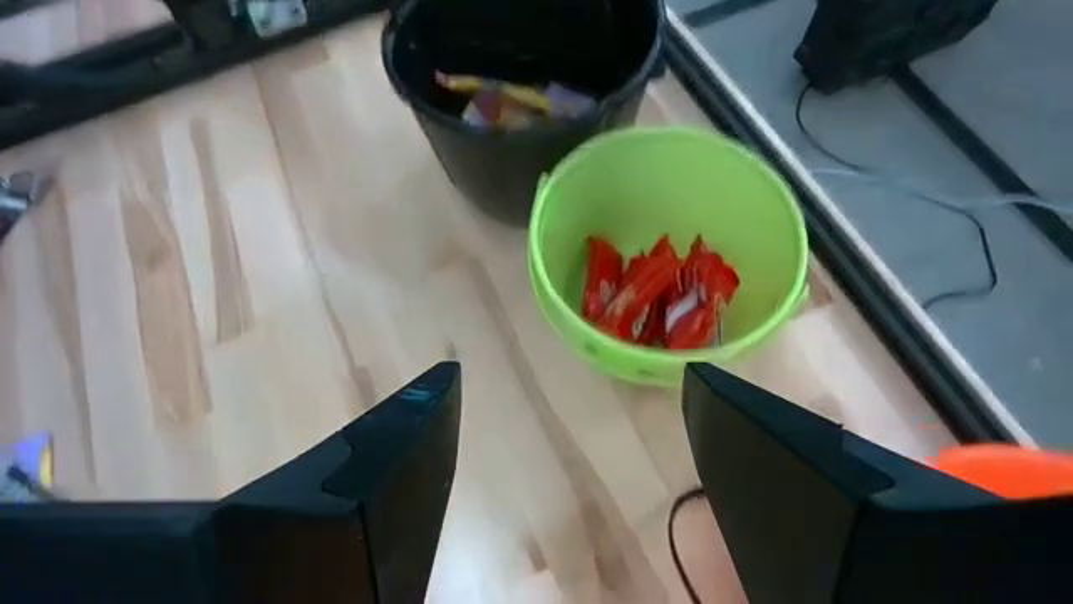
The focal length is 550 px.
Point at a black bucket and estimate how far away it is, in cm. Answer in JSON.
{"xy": [582, 44], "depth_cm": 43.2}
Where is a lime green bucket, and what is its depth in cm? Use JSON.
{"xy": [654, 182], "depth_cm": 35.6}
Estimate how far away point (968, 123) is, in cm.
147.3
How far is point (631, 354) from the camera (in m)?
0.270
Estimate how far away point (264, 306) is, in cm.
42.2
